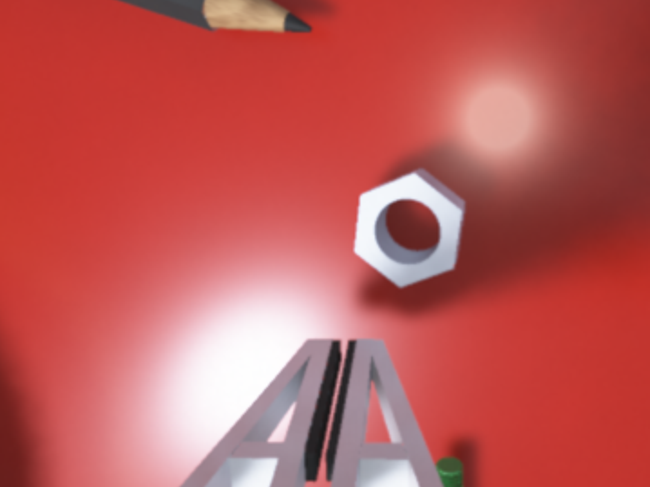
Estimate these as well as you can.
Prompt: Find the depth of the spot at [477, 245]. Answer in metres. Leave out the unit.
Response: 0.091

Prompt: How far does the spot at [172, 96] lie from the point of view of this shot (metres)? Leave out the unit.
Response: 0.102

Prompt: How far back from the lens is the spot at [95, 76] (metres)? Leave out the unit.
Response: 0.106

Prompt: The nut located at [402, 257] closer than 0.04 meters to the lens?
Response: no

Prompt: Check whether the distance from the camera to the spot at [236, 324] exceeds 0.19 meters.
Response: no

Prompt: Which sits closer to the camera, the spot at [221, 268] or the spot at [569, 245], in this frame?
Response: spot at [569, 245]

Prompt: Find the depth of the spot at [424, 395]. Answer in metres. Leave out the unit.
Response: 0.101

